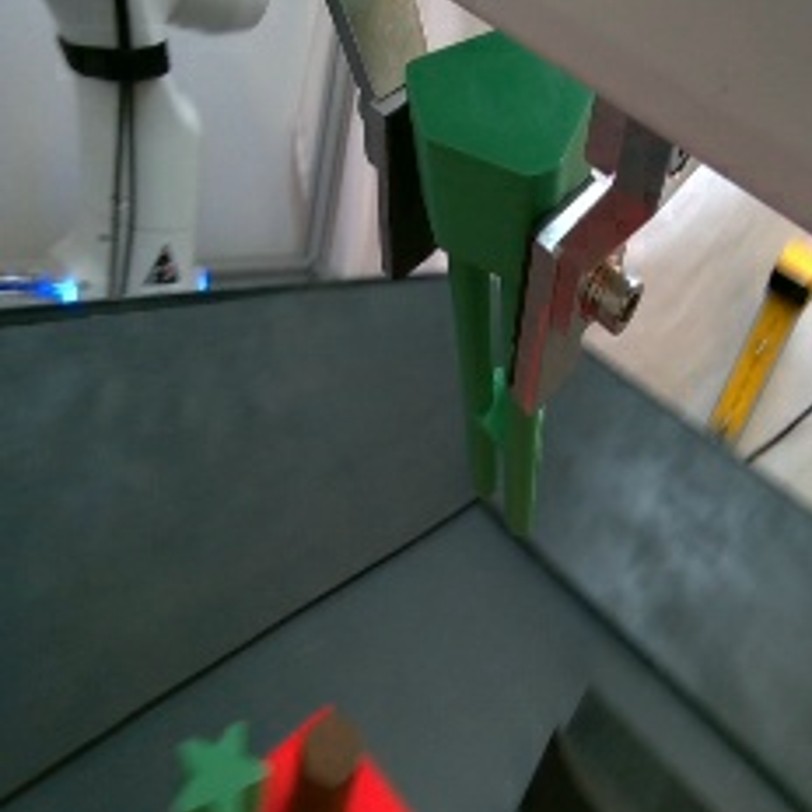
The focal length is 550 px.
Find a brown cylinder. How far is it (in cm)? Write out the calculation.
Location: (330, 757)
Edge pixels: (299, 776), (350, 789)
Apparent span = sqrt((350 - 299)^2 + (789 - 776)^2) = 53 px
Actual span: about 2.7 cm
Depth = focal length * actual span / apparent span = 550 * 2.7 / 53 = 28.0 cm
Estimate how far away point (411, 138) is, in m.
0.133
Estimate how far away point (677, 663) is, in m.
0.558
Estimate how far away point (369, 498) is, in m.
0.542
